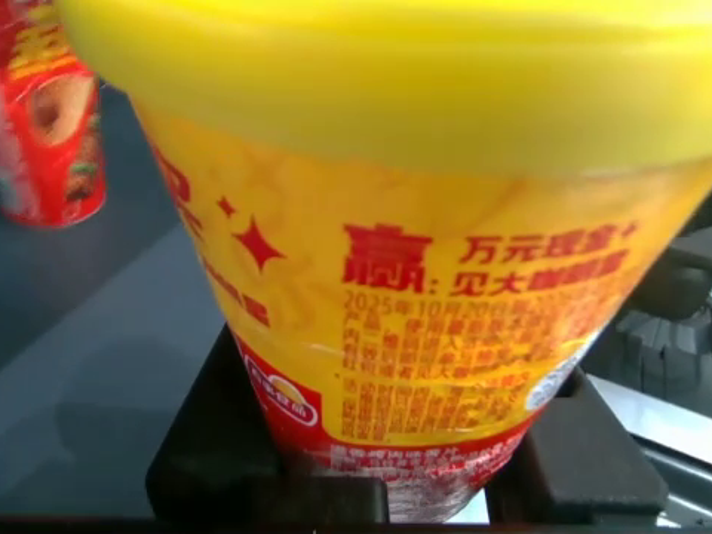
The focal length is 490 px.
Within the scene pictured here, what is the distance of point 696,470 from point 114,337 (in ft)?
1.436

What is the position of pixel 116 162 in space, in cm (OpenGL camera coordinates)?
(-19.5, 8.5, -38.9)

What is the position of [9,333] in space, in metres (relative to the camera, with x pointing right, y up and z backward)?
(-0.192, -0.037, -0.260)

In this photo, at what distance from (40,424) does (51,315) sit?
0.070m

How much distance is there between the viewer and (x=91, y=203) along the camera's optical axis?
0.329 meters

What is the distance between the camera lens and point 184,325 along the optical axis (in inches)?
11.77

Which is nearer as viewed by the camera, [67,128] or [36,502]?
[36,502]

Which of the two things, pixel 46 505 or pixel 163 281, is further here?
pixel 163 281

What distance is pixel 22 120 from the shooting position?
0.864 feet

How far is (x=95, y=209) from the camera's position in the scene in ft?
1.105

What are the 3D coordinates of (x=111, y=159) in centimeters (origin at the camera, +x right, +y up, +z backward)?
(-20.0, 8.8, -39.1)

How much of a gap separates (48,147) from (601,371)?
1.527 ft

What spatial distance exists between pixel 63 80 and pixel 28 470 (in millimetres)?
207

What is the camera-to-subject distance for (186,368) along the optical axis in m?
0.278

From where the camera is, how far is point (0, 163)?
0.277 m

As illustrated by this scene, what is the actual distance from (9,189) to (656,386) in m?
0.520

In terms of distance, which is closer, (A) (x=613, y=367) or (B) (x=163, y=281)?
(B) (x=163, y=281)

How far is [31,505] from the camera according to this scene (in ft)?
0.680

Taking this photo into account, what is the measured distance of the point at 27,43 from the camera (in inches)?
9.48

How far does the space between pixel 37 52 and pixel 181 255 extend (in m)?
0.146

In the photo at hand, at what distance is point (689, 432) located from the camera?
0.403 metres

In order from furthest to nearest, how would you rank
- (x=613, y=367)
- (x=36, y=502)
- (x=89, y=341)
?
(x=613, y=367) > (x=89, y=341) > (x=36, y=502)

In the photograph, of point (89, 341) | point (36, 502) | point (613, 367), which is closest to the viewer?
point (36, 502)
